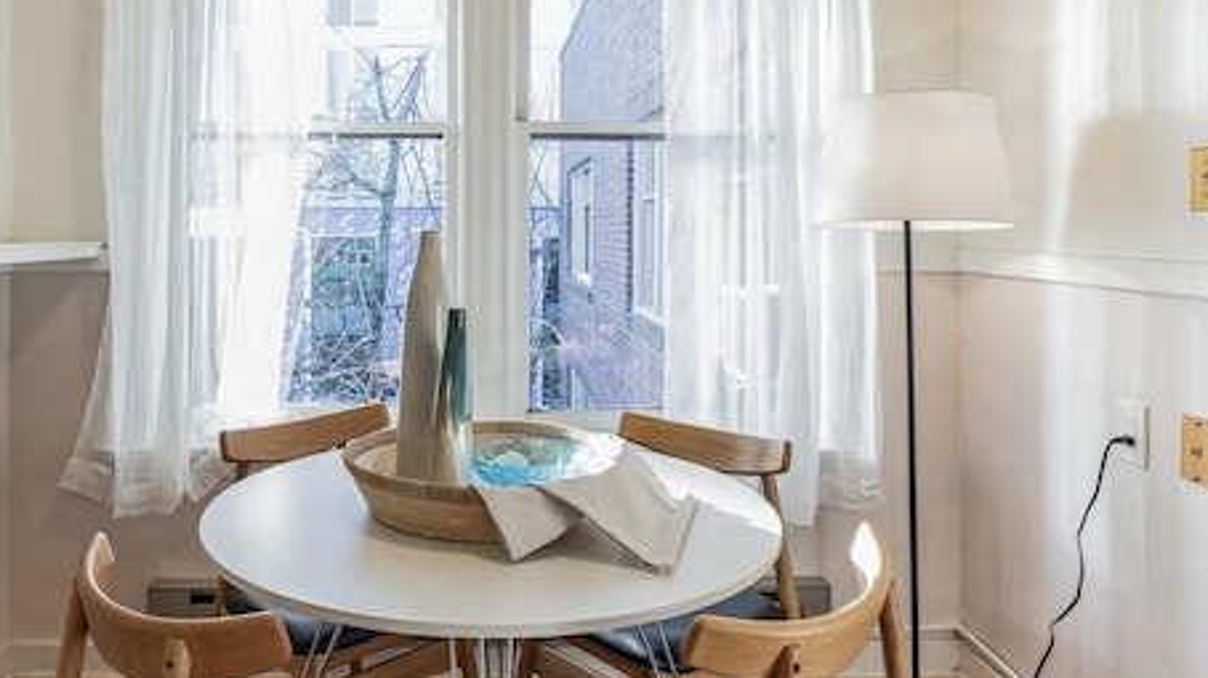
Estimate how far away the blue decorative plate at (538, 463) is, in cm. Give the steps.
Opposite edges: (473, 460), (612, 460)
Actual size ≈ 24.7 cm
Size in the image = 612 − 473 = 139 px
Focal length ≈ 850 px
Depth = focal length × actual size / size in the image = 850 × 24.7 / 139 = 151.0 cm
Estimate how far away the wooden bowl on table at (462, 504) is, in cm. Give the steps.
Opposite edges: (345, 445), (583, 443)
Actual size ≈ 35.3 cm
Size in the image = √((583 − 345)² + (445 − 443)²) = 238 px
Depth = focal length × actual size / size in the image = 850 × 35.3 / 238 = 126.1 cm
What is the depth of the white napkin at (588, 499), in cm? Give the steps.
Opposite edges: (476, 489), (695, 509)
Actual size ≈ 31.7 cm
Size in the image = √((695 − 476)² + (509 − 489)²) = 220 px
Depth = focal length × actual size / size in the image = 850 × 31.7 / 220 = 122.5 cm
